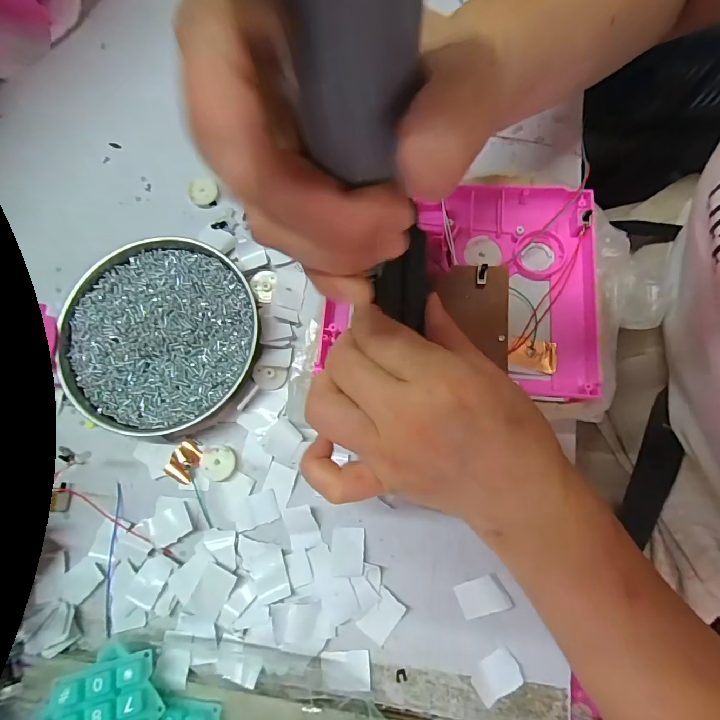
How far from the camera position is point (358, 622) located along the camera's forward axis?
0.252m

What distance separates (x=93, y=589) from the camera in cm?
26.0

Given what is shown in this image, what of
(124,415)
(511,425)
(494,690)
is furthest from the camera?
(124,415)

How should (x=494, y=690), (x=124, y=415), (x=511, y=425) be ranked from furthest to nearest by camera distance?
(x=124, y=415) → (x=494, y=690) → (x=511, y=425)

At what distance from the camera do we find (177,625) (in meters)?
0.254

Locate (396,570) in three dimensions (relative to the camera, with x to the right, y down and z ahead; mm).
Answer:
(23, 133, 257)

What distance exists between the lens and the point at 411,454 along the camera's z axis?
180mm

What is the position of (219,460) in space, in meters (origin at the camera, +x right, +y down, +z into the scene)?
(-0.094, 0.067, 0.271)

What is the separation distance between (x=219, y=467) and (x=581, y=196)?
29.1 cm

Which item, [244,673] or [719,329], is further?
[244,673]

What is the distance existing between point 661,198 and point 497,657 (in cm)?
40.2

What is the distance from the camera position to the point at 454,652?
9.64 inches

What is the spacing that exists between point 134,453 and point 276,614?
0.143 meters

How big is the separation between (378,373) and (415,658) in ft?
0.617

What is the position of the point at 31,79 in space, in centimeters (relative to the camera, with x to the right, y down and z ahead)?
(-30.3, -25.9, 37.4)

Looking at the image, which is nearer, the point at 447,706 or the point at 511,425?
the point at 511,425

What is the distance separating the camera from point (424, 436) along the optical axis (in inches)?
6.87

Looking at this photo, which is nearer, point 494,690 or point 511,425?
point 511,425

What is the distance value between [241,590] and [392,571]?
9.5 cm

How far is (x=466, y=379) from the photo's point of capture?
0.173 m

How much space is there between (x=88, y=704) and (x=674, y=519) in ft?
1.268

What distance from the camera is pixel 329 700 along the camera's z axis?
238mm

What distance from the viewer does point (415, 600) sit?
0.252 meters
